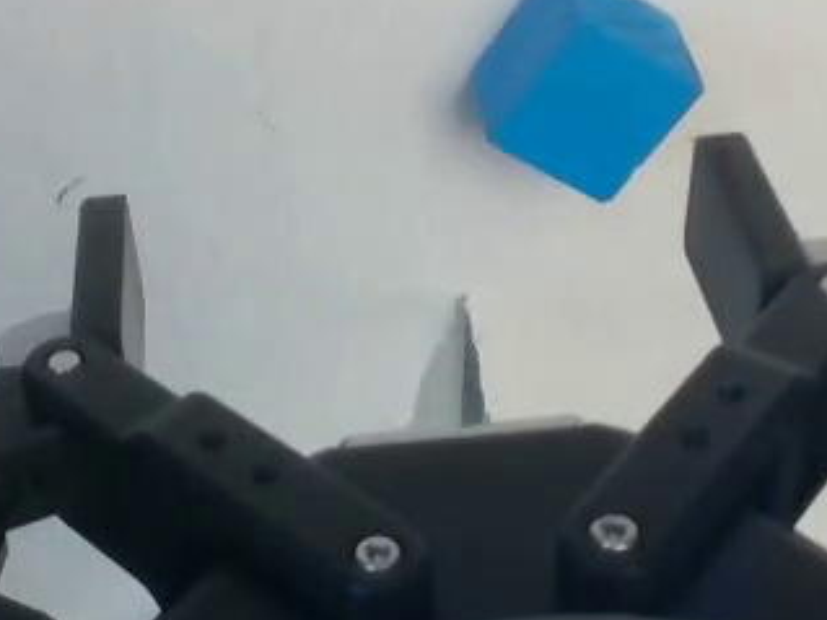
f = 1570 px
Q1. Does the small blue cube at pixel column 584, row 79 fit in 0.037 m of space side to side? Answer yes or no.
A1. No

